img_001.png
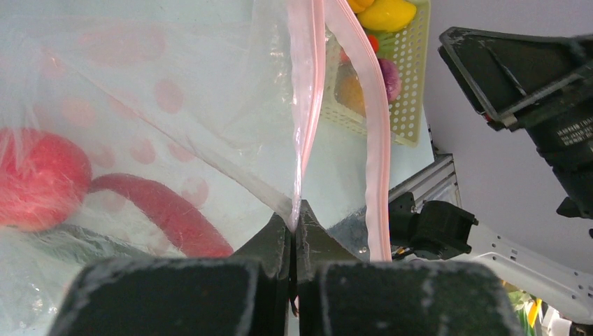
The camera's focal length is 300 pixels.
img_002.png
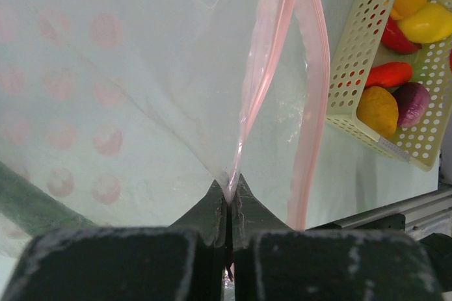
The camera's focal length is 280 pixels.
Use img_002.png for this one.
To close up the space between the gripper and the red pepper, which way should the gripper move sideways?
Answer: right
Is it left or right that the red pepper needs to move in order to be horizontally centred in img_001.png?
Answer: right
